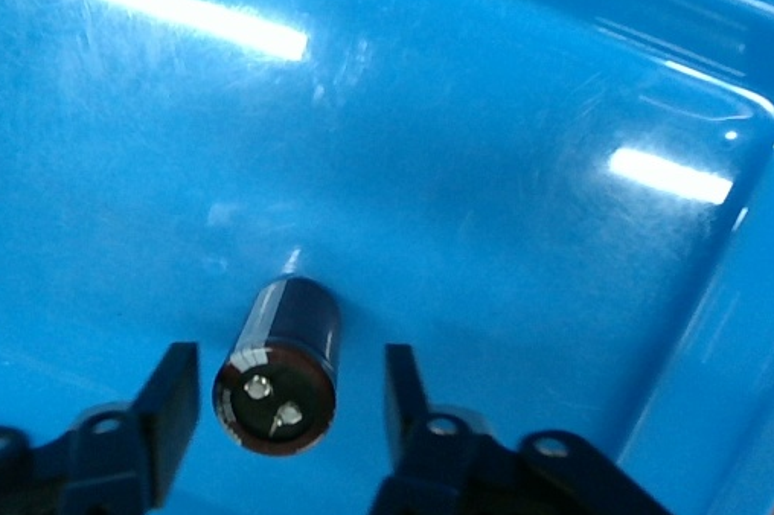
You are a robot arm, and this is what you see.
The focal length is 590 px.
**Depth estimate for the capacitor, please.**
0.136 m

**Ignore everything else; how wide is the capacitor?**
0.026 m

